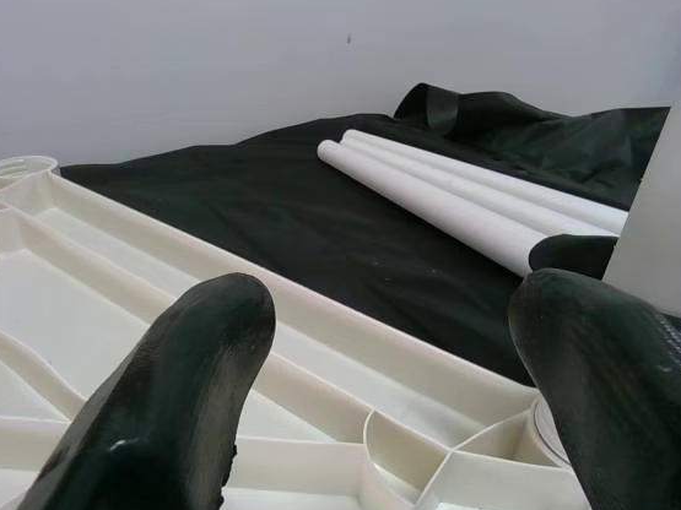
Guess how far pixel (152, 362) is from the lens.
Around 6.6 centimeters
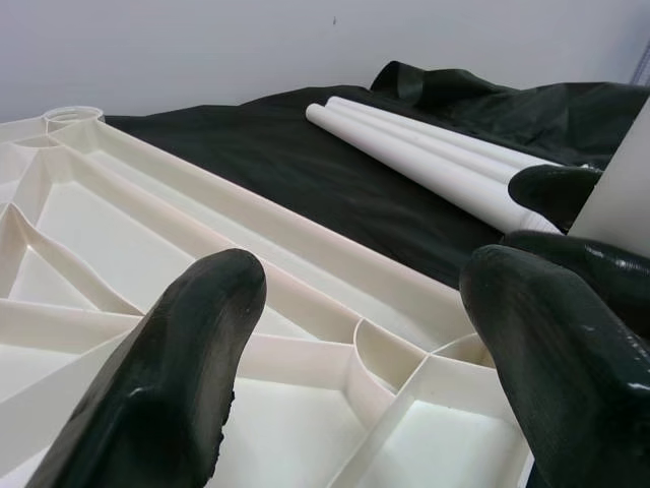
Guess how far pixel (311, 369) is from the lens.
Around 19.0 centimeters
